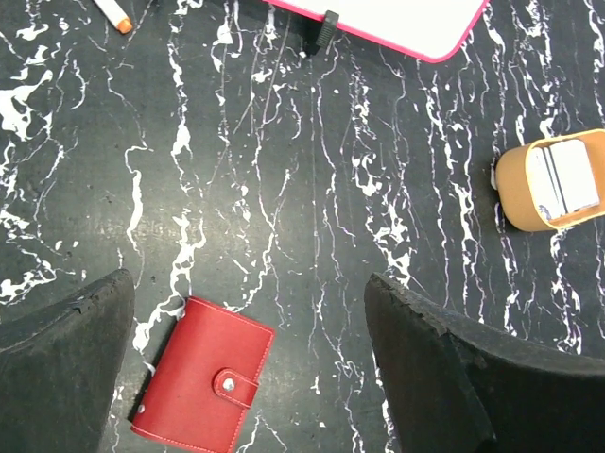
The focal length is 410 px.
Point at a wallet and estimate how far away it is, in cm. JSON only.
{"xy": [203, 387], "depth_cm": 30.4}
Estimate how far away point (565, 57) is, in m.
0.561
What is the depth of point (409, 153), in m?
0.435
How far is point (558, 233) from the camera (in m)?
0.512
